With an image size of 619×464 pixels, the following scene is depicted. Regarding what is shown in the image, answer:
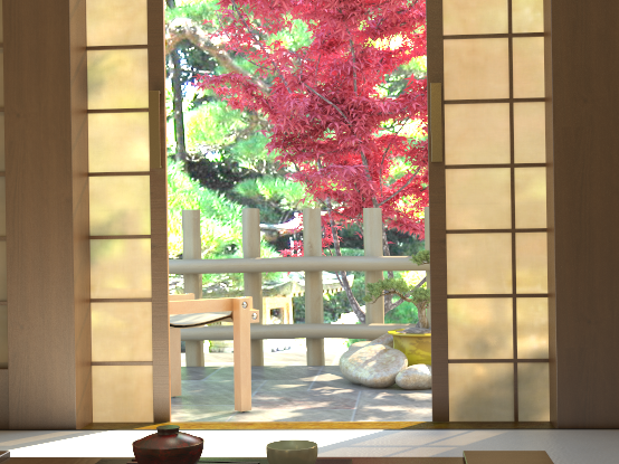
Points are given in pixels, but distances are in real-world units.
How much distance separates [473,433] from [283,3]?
360cm

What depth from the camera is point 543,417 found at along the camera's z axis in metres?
3.78

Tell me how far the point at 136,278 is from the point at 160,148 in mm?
525

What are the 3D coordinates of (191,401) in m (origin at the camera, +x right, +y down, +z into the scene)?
(-0.60, 0.86, 5.02)

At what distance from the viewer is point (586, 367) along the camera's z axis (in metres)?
3.57

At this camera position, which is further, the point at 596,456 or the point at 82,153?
the point at 82,153

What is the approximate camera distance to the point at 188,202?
32.5 feet

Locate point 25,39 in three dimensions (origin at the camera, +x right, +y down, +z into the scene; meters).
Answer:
(-1.07, -0.73, 3.77)

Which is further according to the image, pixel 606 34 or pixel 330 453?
pixel 606 34

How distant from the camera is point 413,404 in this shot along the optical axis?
4827 mm

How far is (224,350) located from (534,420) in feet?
21.0

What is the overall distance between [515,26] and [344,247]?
6316mm

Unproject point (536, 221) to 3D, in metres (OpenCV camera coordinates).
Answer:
(0.87, -0.04, 3.79)

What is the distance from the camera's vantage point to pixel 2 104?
3874mm

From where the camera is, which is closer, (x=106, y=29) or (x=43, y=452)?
(x=43, y=452)

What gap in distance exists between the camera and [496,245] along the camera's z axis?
380cm

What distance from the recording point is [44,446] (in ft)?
11.2

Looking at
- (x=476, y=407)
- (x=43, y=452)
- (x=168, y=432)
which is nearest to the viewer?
(x=168, y=432)

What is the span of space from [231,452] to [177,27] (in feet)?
23.9

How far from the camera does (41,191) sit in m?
3.76

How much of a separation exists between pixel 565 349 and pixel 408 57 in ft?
15.7

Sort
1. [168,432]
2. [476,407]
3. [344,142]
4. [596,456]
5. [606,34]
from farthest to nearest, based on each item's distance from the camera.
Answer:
[344,142], [476,407], [606,34], [596,456], [168,432]

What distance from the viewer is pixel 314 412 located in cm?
465
